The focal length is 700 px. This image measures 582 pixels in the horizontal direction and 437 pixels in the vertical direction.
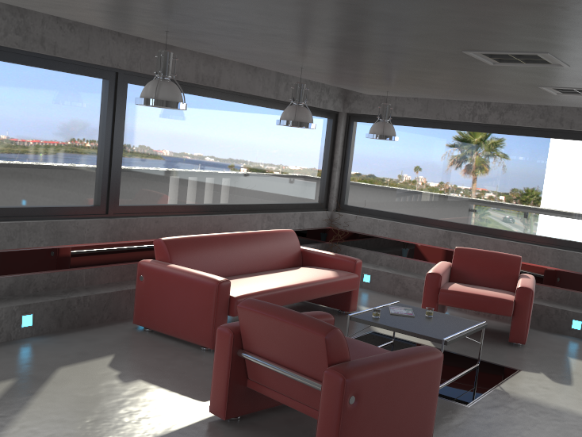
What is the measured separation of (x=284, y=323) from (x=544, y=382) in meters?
3.28

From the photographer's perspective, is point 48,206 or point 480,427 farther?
point 48,206

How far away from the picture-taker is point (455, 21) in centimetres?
368

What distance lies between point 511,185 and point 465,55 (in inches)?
190

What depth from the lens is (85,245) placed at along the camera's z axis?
694 cm

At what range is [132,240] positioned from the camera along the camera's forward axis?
7.44 meters

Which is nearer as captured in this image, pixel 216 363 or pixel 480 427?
pixel 216 363

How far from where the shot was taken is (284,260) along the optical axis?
324 inches

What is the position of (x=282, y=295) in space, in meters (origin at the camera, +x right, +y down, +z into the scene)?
(-0.08, 0.75, 6.85)

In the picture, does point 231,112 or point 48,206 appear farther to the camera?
point 231,112

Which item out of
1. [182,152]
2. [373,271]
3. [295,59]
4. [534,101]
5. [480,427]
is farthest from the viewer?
[373,271]

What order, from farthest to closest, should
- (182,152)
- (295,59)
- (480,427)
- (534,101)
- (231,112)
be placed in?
1. (231,112)
2. (182,152)
3. (534,101)
4. (295,59)
5. (480,427)

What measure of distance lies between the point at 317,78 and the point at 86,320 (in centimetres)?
346

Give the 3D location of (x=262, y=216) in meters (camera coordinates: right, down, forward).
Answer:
(-0.38, -0.02, 9.23)

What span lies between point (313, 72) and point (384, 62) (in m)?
1.52

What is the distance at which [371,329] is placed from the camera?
302 inches

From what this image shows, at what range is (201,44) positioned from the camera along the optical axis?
5829 mm

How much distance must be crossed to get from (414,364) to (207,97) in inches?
191

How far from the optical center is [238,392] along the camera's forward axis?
473 centimetres

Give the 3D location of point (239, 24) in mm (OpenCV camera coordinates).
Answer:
(-332, -1258, 4621)

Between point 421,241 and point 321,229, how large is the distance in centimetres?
153

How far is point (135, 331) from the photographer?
21.9ft

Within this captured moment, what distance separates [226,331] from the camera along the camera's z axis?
466 cm
